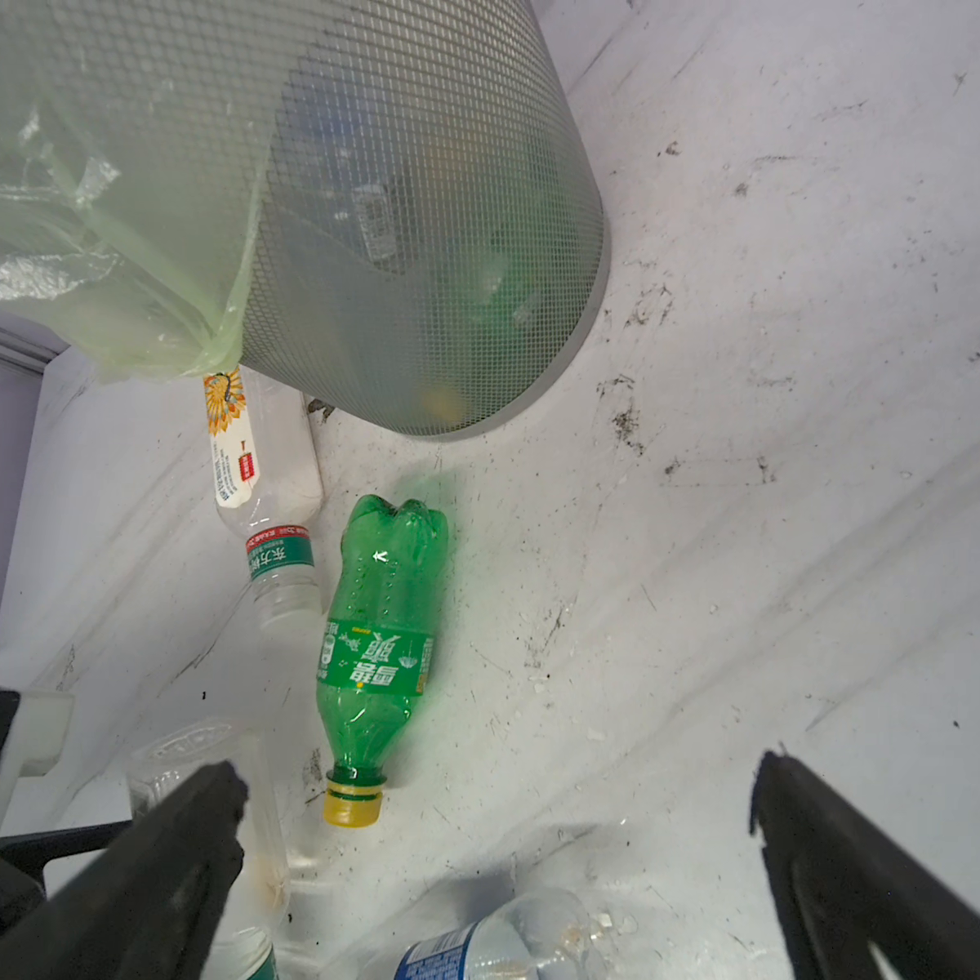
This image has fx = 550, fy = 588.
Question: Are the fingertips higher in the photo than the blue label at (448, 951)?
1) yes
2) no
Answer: 1)

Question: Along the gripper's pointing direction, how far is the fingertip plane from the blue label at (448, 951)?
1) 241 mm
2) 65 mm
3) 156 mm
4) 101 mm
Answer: 2)

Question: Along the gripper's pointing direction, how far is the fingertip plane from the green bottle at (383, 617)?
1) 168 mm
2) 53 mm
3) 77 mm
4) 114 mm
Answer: 1)

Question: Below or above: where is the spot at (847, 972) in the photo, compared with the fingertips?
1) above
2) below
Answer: 2)

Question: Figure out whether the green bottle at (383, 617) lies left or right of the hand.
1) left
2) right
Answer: 1)

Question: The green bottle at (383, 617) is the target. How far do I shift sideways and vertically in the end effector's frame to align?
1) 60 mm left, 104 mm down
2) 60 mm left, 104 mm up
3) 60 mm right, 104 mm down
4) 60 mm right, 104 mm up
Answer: 1)

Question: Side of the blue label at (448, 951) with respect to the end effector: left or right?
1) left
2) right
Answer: 1)

